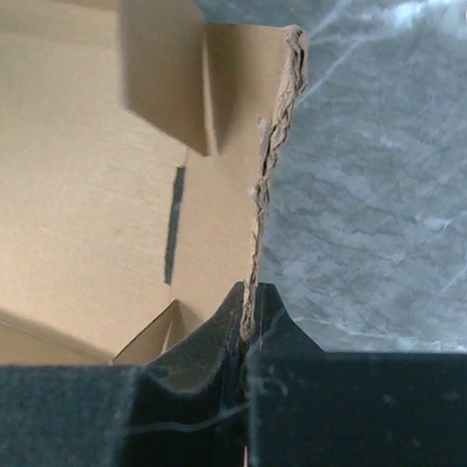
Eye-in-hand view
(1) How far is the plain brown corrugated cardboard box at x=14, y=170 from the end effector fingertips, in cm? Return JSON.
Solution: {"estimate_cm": 17.2}
